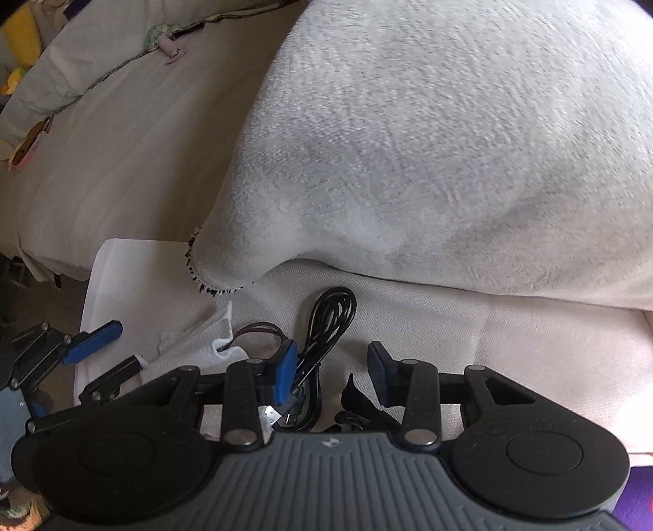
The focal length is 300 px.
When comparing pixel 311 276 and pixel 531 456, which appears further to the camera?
pixel 311 276

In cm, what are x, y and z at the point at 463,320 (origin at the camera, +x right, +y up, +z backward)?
(7.3, -2.6, -15.3)

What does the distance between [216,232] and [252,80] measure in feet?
1.12

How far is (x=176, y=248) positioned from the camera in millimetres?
223

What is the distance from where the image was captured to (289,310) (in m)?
0.18

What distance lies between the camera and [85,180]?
1.396 ft

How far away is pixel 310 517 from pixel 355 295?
0.14 m

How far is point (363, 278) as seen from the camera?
169 millimetres

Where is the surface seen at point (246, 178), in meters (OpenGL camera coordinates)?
(-0.025, 0.029, -0.086)

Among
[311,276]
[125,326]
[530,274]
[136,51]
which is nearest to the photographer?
[530,274]

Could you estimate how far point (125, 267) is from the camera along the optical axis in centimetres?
23.6

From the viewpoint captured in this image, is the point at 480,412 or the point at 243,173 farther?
the point at 243,173

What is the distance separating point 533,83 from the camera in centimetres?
4.8

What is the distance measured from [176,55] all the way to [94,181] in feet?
1.00

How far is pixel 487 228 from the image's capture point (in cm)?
8.8

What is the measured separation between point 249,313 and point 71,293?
4.545ft

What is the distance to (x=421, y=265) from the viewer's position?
133 millimetres

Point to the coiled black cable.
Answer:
(326, 322)
